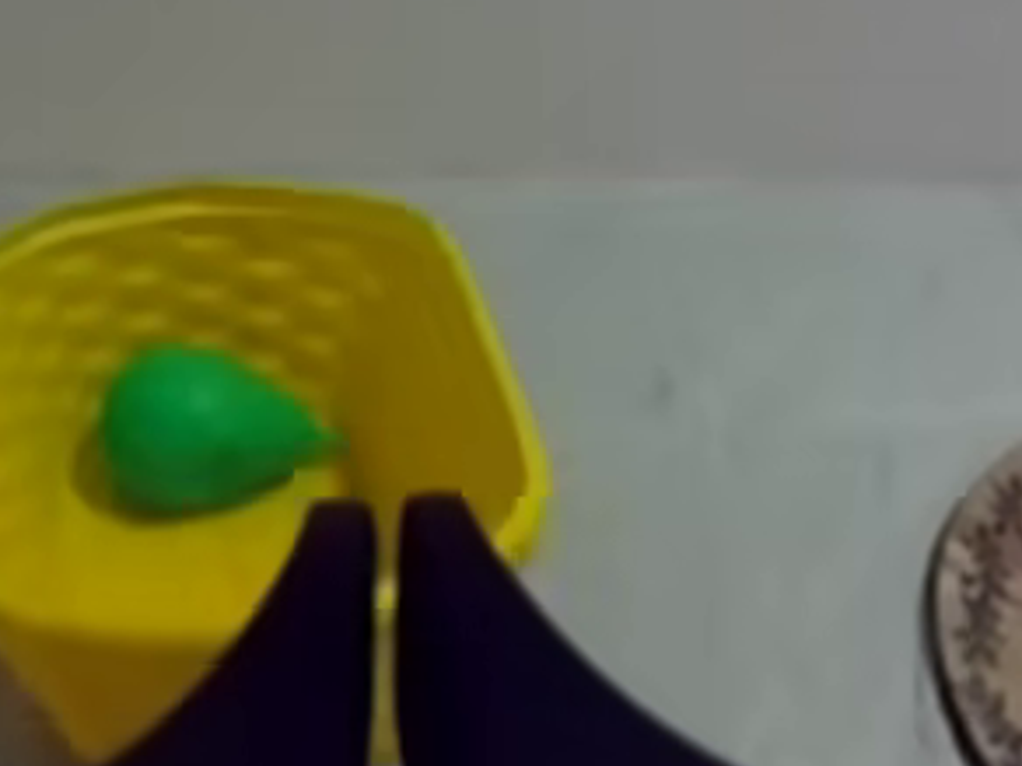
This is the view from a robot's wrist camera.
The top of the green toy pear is 6 centimeters above the work surface.
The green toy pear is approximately 8 centimeters in width.
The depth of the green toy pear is 53 centimeters.
